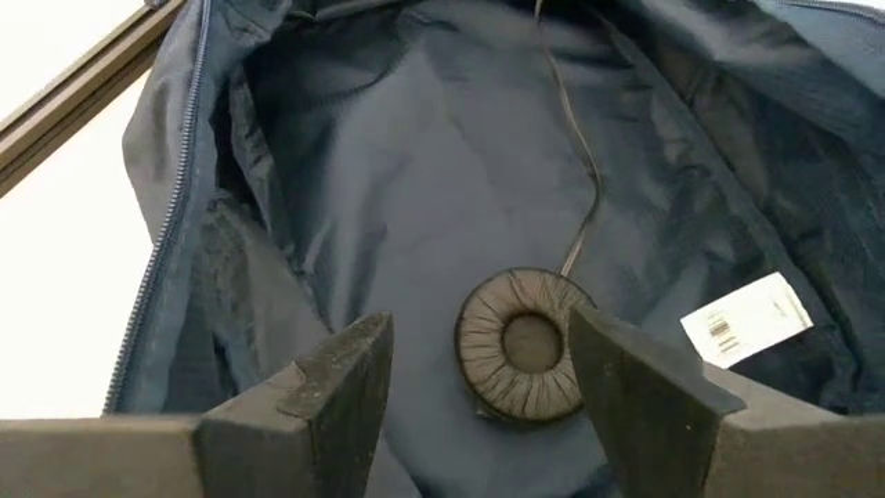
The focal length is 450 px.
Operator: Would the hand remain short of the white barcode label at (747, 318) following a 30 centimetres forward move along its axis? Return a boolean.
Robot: False
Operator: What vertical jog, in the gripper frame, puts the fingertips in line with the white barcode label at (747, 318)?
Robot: Down: 5.7 centimetres
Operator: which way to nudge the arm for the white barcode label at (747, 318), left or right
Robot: Right
